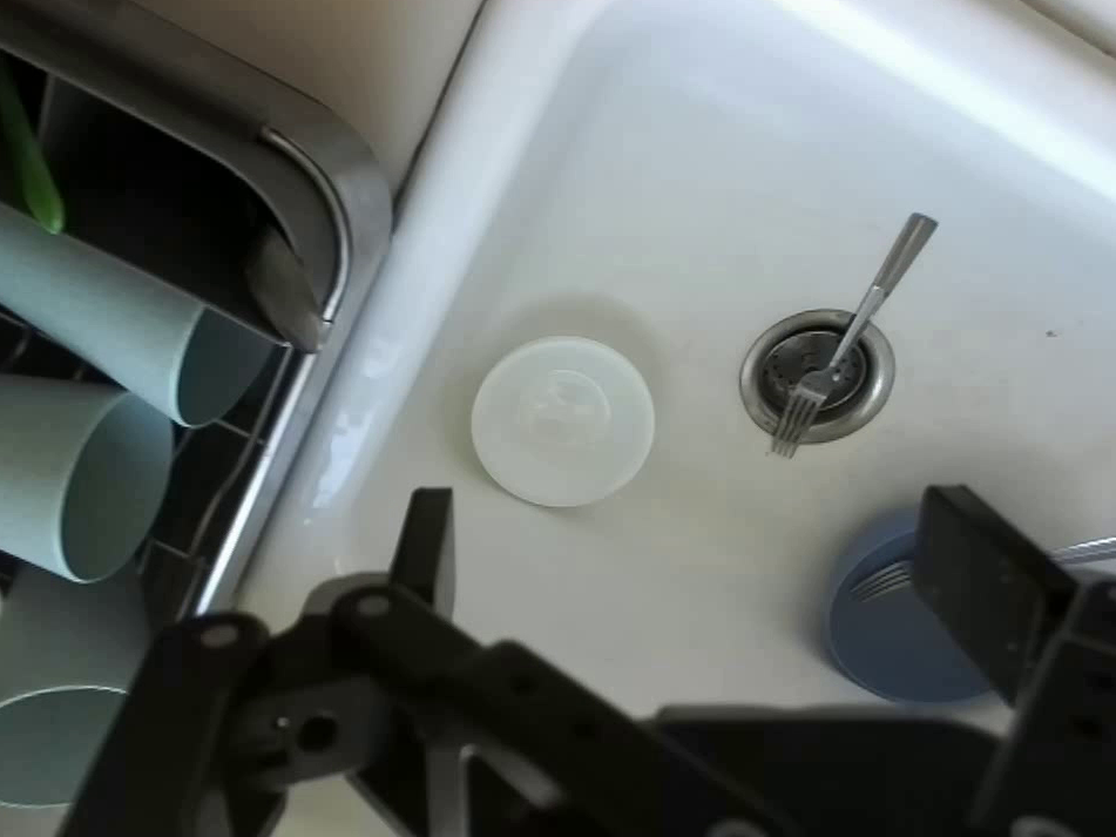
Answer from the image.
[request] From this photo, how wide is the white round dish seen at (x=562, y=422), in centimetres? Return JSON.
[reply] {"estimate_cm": 13.9}
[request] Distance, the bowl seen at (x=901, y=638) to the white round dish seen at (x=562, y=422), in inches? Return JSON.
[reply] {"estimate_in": 13.1}
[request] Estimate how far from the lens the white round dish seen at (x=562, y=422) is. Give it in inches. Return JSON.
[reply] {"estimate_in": 25.6}
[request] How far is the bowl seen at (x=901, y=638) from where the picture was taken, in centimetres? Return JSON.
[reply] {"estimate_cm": 70.1}
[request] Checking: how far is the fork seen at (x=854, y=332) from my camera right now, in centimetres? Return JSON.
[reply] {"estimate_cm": 64.0}
